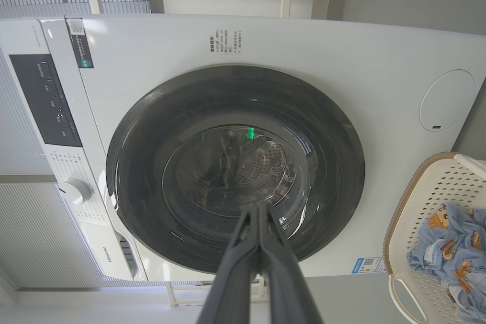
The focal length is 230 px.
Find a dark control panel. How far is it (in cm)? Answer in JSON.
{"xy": [46, 100], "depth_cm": 35.5}
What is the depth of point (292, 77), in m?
0.307
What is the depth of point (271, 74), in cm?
30.4
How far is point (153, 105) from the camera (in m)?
0.321
